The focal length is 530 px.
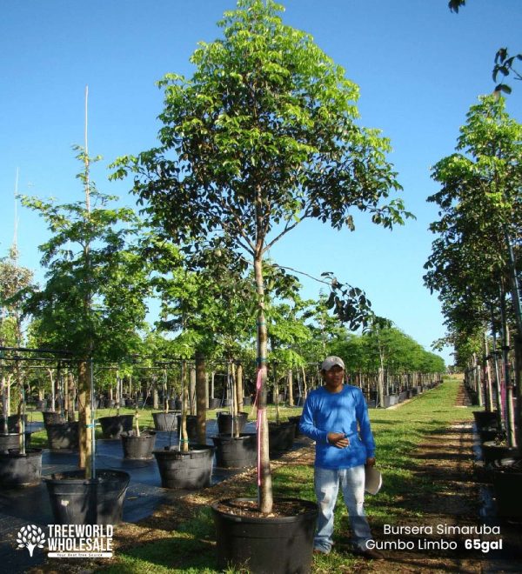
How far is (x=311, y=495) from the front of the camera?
7020 mm

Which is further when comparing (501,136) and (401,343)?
(401,343)

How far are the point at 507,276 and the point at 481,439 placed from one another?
5177mm

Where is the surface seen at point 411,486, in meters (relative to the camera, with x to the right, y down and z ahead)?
(2.16, 2.87, 7.59)

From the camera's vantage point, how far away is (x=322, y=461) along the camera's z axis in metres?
4.40

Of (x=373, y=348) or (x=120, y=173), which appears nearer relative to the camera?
(x=120, y=173)

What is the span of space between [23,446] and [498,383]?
8.96 m

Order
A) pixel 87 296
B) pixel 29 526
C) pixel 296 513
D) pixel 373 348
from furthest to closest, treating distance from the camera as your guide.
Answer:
pixel 373 348
pixel 87 296
pixel 29 526
pixel 296 513

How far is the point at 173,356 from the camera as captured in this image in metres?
10.3

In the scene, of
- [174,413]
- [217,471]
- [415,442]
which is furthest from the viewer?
[174,413]

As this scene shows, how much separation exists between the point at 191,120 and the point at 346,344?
879 inches

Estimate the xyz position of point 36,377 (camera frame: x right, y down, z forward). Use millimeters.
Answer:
(-12488, 5000, 29328)

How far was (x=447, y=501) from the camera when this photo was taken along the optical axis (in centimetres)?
667

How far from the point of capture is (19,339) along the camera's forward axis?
38.9 ft

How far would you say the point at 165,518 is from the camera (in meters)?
6.31

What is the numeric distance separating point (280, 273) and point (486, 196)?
3.72m

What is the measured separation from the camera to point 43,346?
12.3m

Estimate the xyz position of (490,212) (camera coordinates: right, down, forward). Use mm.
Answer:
(3243, -1052, 7473)

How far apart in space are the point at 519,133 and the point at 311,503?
5.70 m

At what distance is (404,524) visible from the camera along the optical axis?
558cm

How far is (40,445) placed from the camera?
49.5ft

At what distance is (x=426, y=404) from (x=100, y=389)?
19.9m

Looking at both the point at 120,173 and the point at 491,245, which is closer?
the point at 120,173
